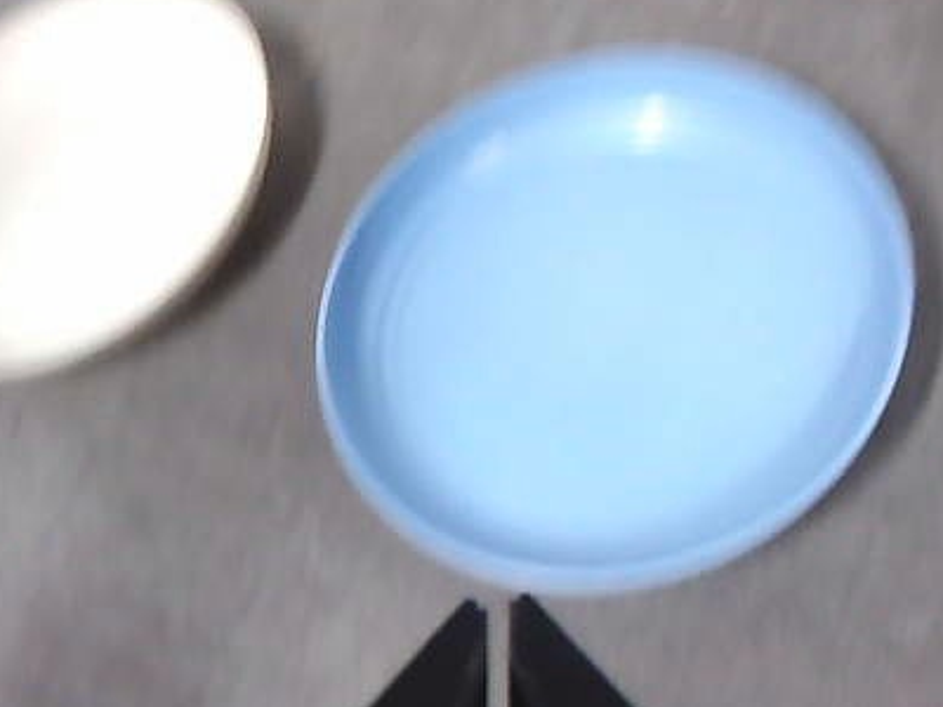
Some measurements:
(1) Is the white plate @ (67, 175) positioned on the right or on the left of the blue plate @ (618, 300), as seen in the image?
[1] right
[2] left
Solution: 2
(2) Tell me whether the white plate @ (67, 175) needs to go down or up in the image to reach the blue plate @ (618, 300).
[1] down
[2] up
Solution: 1
